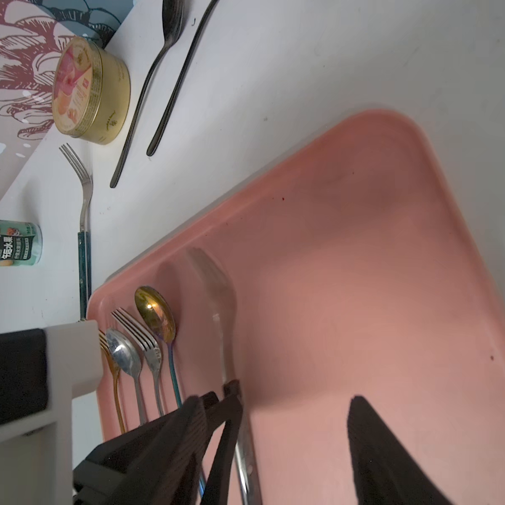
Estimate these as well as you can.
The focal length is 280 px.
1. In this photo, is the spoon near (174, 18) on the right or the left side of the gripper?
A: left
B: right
A
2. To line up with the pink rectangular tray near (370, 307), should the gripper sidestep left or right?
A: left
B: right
B
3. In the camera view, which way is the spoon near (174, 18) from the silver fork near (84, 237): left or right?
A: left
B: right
B
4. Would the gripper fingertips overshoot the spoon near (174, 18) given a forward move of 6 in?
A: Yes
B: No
B
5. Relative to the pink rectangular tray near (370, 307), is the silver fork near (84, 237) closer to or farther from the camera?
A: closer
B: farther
B
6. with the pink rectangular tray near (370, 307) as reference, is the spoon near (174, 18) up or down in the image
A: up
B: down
A
